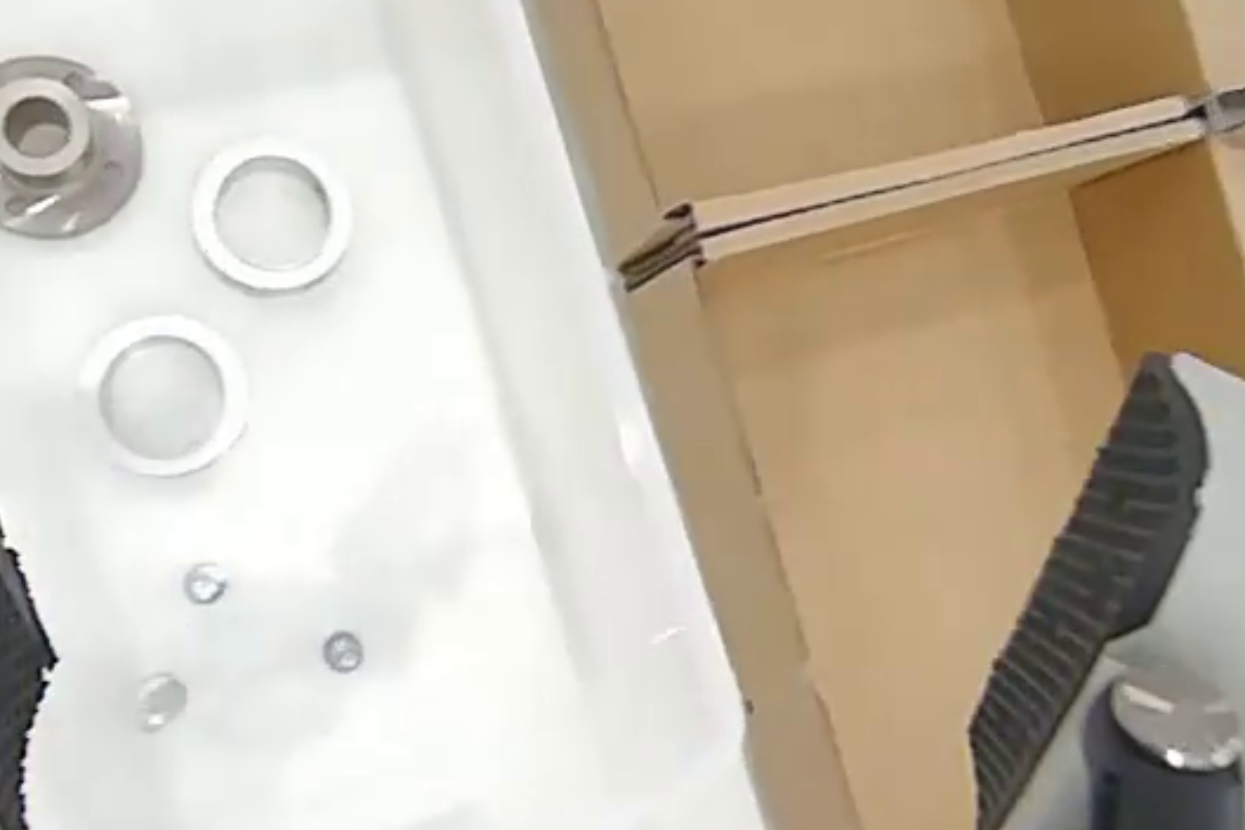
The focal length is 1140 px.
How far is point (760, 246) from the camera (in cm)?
34.6
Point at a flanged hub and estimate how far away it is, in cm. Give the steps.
Pixel: (45, 147)
Edge pixels: (44, 57), (44, 239)
Size in pixels = 239 - 57 = 182 px
Real size ≈ 5.4 cm
Distance from the camera = focal length · real size / size in pixels = 1140 · 5.4 / 182 = 33.8 cm
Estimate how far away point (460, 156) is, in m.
0.39
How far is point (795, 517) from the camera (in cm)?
41.0
